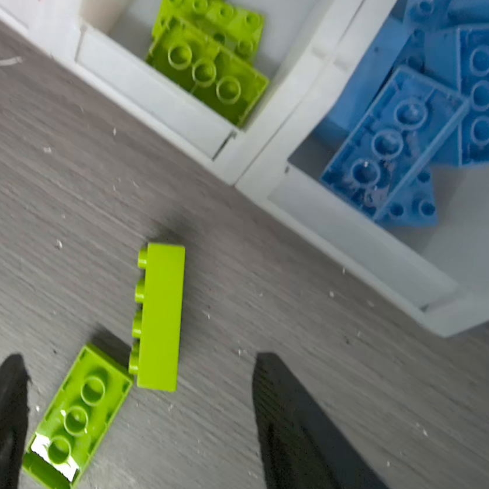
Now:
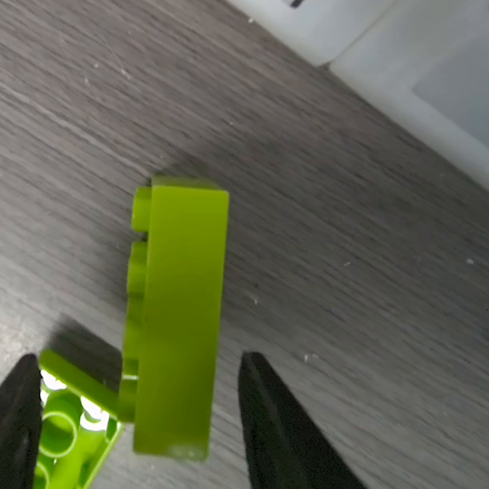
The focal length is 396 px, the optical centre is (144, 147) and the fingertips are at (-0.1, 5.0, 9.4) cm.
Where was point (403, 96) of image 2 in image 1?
[265, 201]
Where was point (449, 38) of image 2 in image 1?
[275, 177]
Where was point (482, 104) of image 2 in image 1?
[299, 206]
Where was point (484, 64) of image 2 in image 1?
[293, 189]
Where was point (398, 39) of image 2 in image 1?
[257, 176]
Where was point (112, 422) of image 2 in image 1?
[125, 384]
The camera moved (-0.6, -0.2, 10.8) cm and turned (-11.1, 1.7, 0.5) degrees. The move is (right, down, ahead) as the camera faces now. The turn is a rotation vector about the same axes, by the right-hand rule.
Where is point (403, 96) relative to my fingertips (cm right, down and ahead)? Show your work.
Same point in image 1: (265, 201)
Lens distortion: small
With the camera's turn undone = (265, 201) rotated by (11.1, -1.7, -0.5) degrees = (252, 123)
Disparity in x = 252 - 403 = -151 px
Pixels from centre = 252 - 144 = 108 px
Depth = (focal length * move right - pixels from centre * move ahead) / disparity = (396 * (-0.6) - 108 * 10.8) / (-151) = (-237.6 - 1166.4) / (-151) = -1404 / (-151) = 9.3 cm
Right of the camera = (x - centre x) * depth / focal length = (403 - 144) * 9.3 / 396 = 6.1 cm
Down from the camera = (y - centre y) * depth / focal length = (96 - 147) * 9.3 / 396 = -1.2 cm
From the fingertips = (right, down, depth) - fingertips = (6.1, -1.2, 9.3) - (-0.1, 5.0, 9.4) = (6.2, -6.2, -0.1) cm
Between the fingers? no
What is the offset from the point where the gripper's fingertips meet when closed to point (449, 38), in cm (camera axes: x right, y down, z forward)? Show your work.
Same point in image 1: (275, 177)
Lens distortion: small
With the camera's turn undone = (275, 177) rotated by (11.1, -1.7, -0.5) degrees = (263, 99)
Disparity in x = 263 - 449 = -186 px
Pixels from centre = 263 - 144 = 119 px
Depth = (focal length * move right - pixels from centre * move ahead) / disparity = (396 * (-0.6) - 119 * 10.8) / (-186) = (-237.6 - 1285.2) / (-186) = -1522.8 / (-186) = 8.2 cm
Right of the camera: about 6.4 cm
Down from the camera: about -2.1 cm
From the fingertips = (right, down, depth) - fingertips = (6.4, -2.1, 8.2) - (-0.1, 5.0, 9.4) = (6.5, -7.1, -1.2) cm
Between the fingers? no
